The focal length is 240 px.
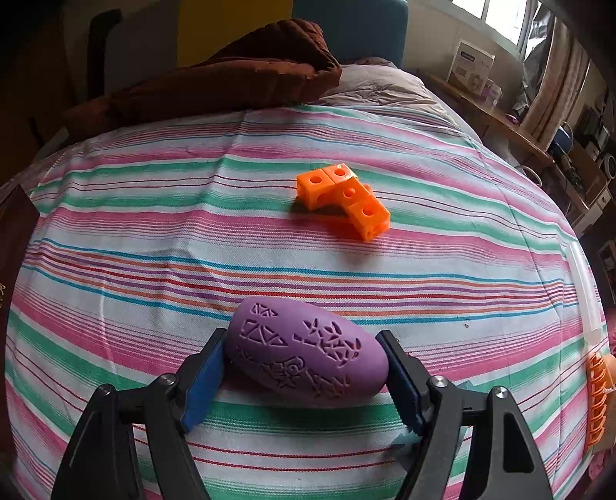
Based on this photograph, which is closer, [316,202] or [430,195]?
[316,202]

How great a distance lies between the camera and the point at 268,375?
0.089m

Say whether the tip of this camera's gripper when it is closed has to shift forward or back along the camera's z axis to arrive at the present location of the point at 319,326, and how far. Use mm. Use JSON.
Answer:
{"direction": "back", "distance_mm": 36}

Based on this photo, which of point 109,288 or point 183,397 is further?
point 109,288

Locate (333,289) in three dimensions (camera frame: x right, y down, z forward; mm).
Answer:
(18, 12, 136)

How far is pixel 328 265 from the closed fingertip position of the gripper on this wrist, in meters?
0.043

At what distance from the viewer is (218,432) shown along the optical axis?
0.089 metres

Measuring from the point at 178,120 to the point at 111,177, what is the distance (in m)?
0.117

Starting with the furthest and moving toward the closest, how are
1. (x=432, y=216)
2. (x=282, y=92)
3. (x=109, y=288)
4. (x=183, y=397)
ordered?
(x=282, y=92) → (x=432, y=216) → (x=109, y=288) → (x=183, y=397)

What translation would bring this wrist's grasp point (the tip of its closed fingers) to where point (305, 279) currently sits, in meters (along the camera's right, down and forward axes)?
(0.000, -0.030, 0.008)

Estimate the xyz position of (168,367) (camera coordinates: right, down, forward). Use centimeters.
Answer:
(-7.0, 5.2, 10.2)

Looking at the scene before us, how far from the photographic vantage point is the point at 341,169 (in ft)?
0.529

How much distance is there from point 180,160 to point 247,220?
0.353 ft

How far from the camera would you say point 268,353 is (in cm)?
8.9

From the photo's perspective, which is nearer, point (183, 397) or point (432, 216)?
point (183, 397)

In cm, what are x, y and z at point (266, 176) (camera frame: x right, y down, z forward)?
(-2.9, -7.4, 17.9)

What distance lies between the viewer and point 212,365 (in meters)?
0.088

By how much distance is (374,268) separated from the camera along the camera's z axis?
0.145 metres

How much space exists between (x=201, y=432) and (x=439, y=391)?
0.106 m

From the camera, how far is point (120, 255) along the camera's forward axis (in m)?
0.131

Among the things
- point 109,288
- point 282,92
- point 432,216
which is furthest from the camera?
point 282,92

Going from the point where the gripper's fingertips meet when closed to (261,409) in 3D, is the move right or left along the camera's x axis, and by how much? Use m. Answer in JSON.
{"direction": "left", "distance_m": 0.021}

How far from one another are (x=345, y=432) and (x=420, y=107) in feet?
1.521

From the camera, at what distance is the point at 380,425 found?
0.096 m

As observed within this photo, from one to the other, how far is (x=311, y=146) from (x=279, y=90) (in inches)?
3.54

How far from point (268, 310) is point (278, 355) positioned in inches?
0.81

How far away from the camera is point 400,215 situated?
0.562ft
